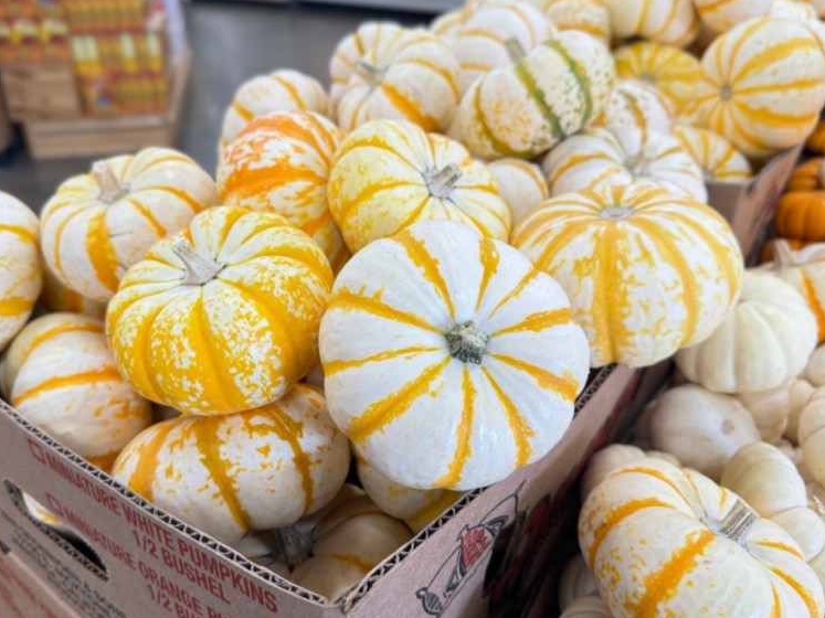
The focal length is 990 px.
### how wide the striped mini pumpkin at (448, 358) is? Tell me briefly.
To fit around the striped mini pumpkin at (448, 358), the fingers should spread 92 mm.

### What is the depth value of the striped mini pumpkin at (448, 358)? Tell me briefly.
From the viewpoint of this photo, the striped mini pumpkin at (448, 358) is 333 mm away.

